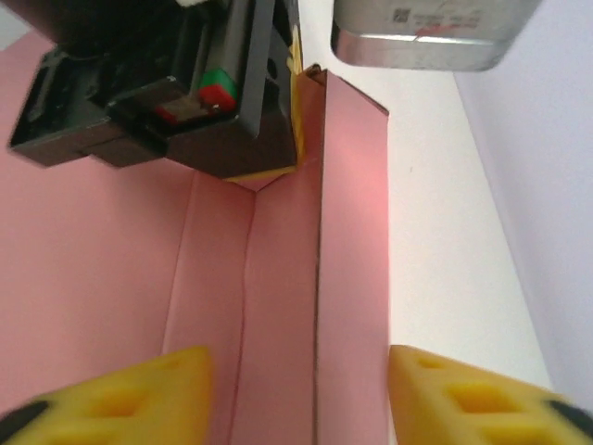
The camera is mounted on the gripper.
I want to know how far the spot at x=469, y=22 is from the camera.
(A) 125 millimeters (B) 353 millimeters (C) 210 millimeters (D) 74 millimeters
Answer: D
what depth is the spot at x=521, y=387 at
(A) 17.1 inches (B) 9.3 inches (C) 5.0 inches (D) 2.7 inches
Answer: D
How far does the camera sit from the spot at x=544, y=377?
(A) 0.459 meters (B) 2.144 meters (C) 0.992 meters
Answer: A
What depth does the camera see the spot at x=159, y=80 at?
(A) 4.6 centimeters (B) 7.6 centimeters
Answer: B
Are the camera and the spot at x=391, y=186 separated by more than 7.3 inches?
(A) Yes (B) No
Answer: A
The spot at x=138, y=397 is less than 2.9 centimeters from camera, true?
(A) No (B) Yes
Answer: A
